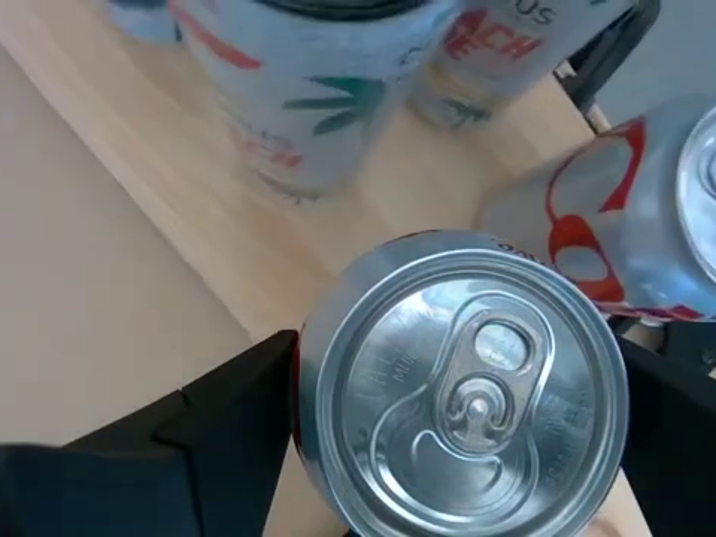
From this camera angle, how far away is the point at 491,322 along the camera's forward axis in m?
0.083

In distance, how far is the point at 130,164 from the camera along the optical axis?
0.199 metres

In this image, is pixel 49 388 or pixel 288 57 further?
pixel 49 388

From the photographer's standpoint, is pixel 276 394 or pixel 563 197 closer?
pixel 276 394

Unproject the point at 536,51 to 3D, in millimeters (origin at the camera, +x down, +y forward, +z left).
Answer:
(-67, 144, -55)

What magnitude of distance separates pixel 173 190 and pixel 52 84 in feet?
0.197

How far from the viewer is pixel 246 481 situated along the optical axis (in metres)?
0.081

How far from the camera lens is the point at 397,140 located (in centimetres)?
21.6

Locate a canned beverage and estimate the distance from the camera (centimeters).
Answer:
(464,396), 8.2 centimeters

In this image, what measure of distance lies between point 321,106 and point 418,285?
0.040m

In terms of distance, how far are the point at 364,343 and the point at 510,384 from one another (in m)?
0.026

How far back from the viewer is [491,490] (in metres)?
0.081

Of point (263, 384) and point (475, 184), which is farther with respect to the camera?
point (475, 184)

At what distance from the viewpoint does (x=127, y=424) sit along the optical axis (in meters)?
0.067

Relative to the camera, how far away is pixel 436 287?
0.083 meters

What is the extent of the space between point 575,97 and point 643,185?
0.155 m

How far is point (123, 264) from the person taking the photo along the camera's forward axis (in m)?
0.239

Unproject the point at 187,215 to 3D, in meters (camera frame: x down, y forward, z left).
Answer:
(-0.021, 0.200, 0.067)
